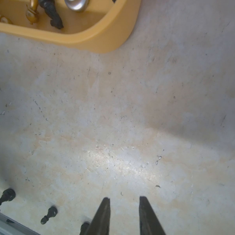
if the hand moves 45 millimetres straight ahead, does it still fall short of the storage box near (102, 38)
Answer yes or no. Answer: yes
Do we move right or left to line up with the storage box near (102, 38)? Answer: left
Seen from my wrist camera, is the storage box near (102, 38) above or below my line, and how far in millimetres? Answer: 97 millimetres up
